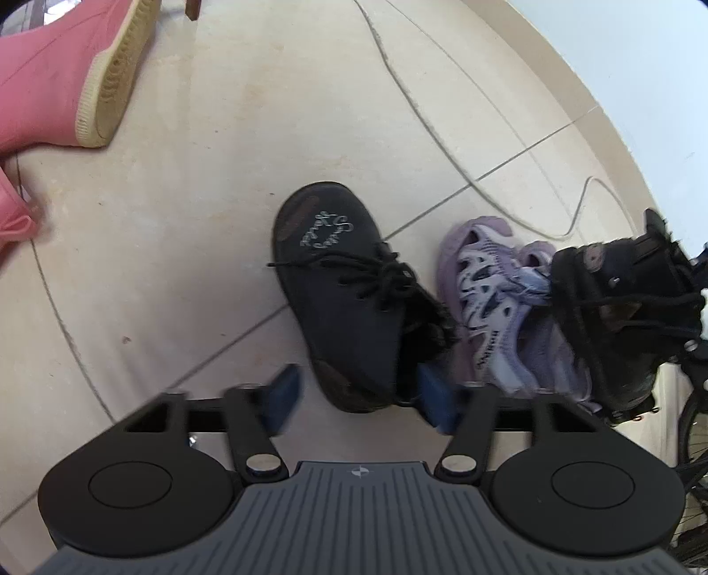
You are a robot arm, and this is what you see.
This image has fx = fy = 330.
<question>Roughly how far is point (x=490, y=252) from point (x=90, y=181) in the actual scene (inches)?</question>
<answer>About 13.4 inches.</answer>
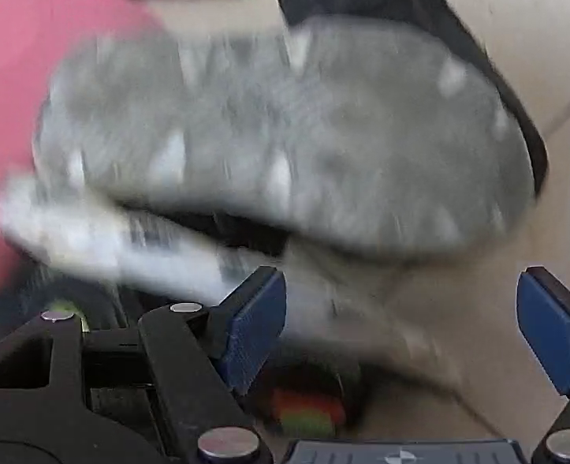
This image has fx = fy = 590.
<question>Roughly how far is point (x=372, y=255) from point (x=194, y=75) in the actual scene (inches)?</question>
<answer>About 3.8 inches.</answer>
